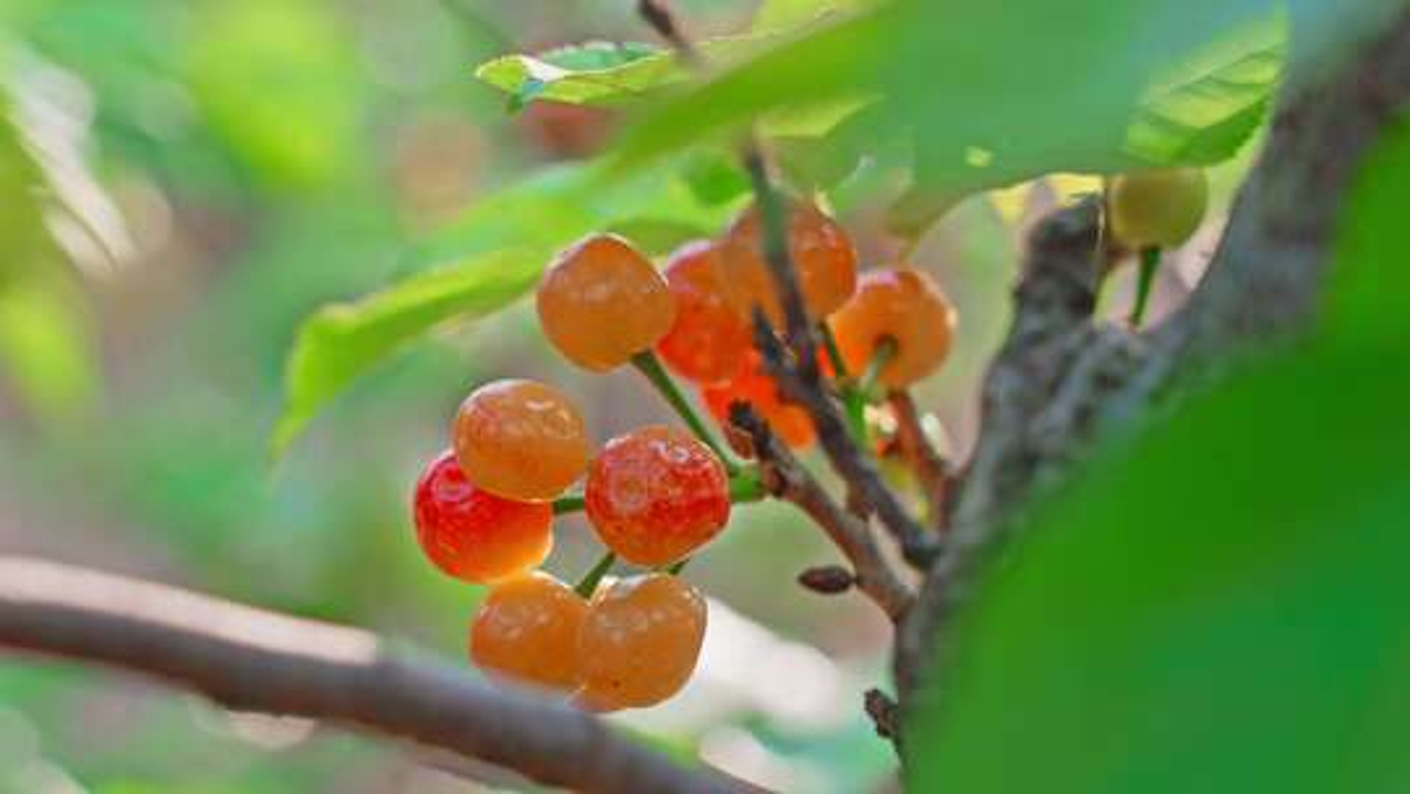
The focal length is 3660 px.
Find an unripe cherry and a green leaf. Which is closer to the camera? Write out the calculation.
Unripe cherry: pixel (604, 304), depth: about 41.8 cm
Green leaf: pixel (486, 270), depth: about 46.6 cm
Comparison: 41.8 < 46.6
Closer to the camera: unripe cherry
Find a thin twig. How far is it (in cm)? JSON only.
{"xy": [826, 515], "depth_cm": 41.5}
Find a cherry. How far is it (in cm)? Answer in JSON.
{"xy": [703, 319], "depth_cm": 44.4}
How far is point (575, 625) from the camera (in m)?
0.420
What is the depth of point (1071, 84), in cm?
25.5
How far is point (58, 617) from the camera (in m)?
0.305
